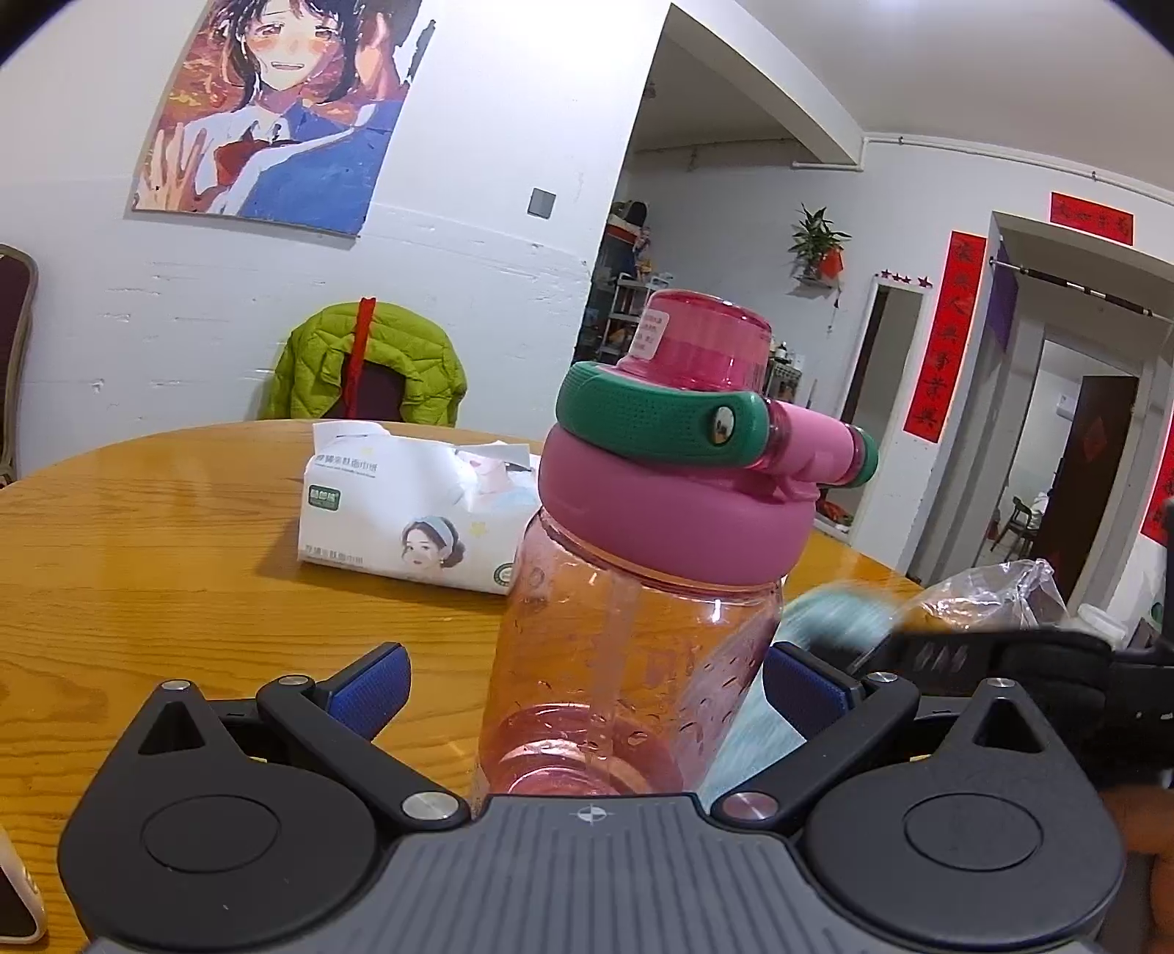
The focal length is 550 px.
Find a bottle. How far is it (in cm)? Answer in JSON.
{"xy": [679, 492], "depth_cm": 10.7}
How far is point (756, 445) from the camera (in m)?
0.095
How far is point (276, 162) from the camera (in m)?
1.056
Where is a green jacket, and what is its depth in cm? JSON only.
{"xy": [405, 343], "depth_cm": 135.8}
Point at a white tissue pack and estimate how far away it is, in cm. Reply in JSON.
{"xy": [405, 508], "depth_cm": 32.2}
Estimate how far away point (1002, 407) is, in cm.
305.9
